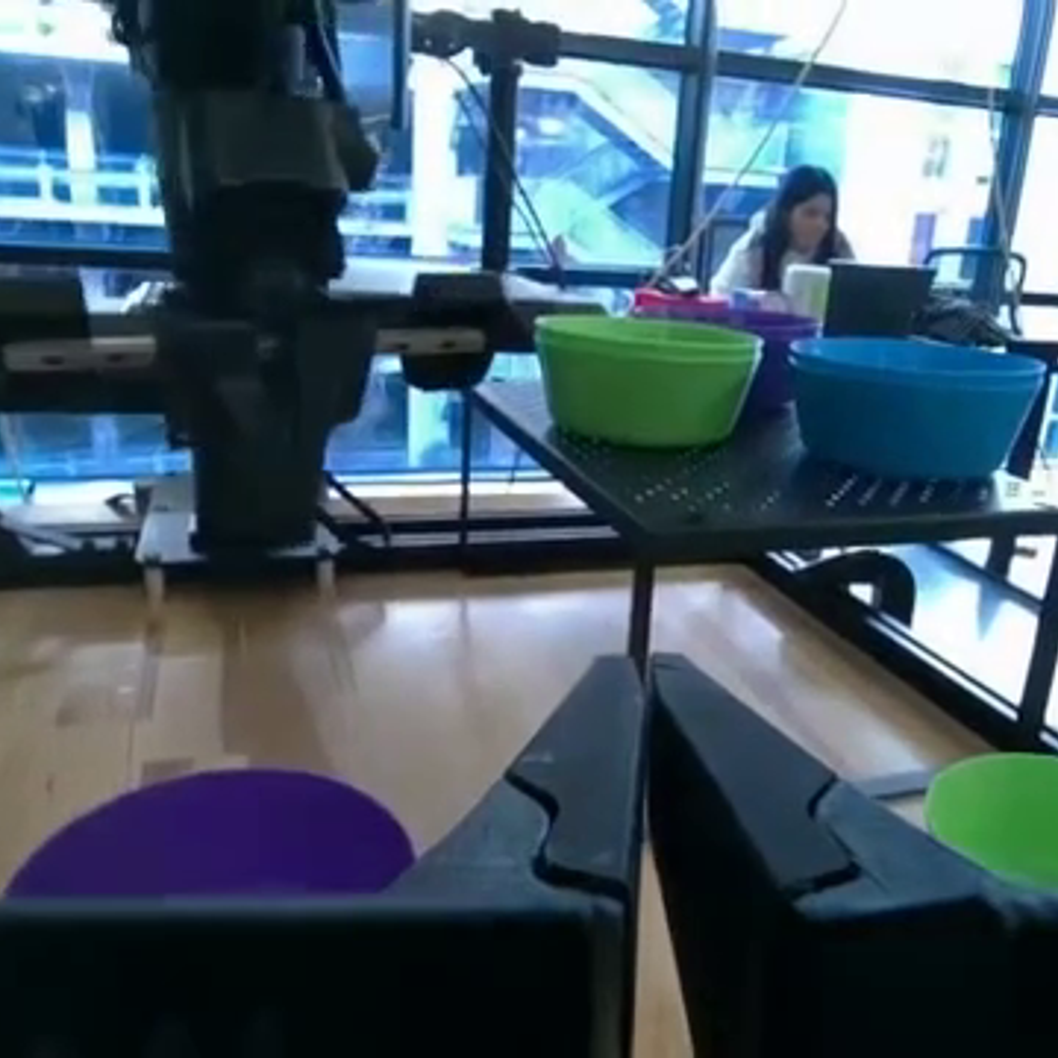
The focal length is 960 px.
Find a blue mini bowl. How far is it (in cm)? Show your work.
Pixel: (903, 427)
Opposite edges: (797, 415), (1017, 429)
Apparent span = sqrt((1017 - 797)^2 + (429 - 415)^2) = 220 px
True span ≈ 10.0 cm
Distance = focal length * true span / apparent span = 960 * 10.0 / 220 = 43.6 cm
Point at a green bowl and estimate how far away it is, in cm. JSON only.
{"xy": [1053, 821], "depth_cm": 38.7}
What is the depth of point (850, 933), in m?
0.048
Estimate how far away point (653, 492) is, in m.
0.409
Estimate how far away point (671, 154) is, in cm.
347.7
